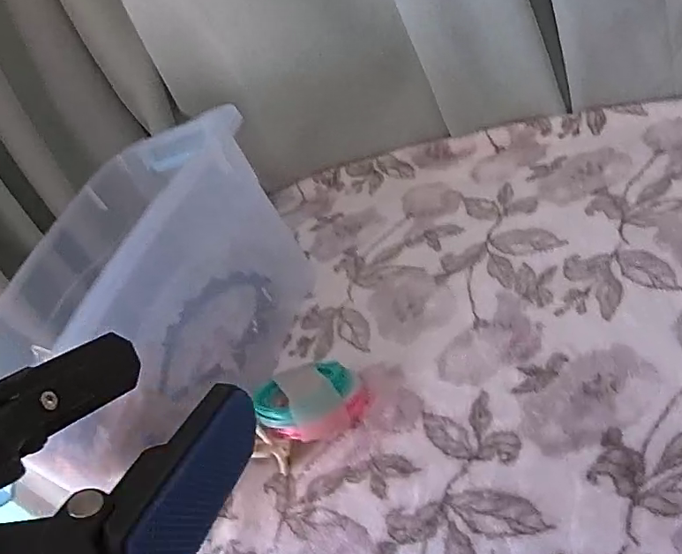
> Checking: how far is pixel (217, 497) from my camera right now? Use a full sentence.
The depth at pixel (217, 497) is 3.8 inches.
> Give me the depth of pixel (431, 342). Use a full sentence.
The camera sees pixel (431, 342) at a depth of 13.7 inches.
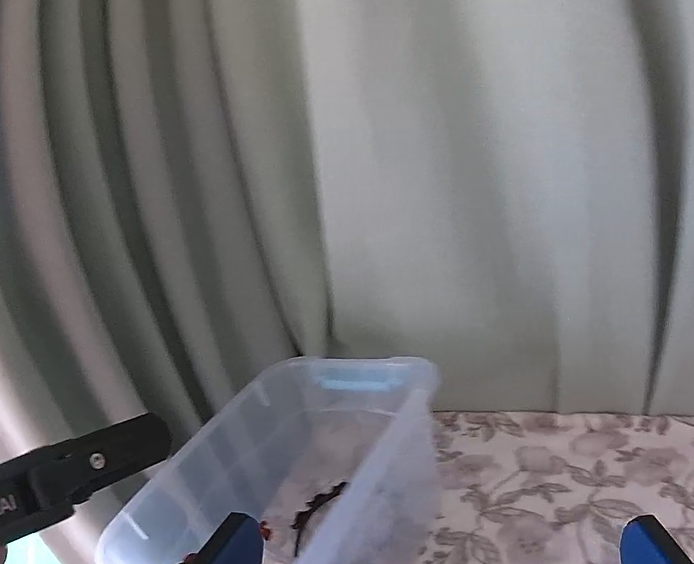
> Checking: how far is pixel (488, 144) from my camera right now? Use a full sentence.
The depth at pixel (488, 144) is 14.8 inches.
> Give me the depth of pixel (644, 396). Use a full sentence.
The camera sees pixel (644, 396) at a depth of 15.1 inches.
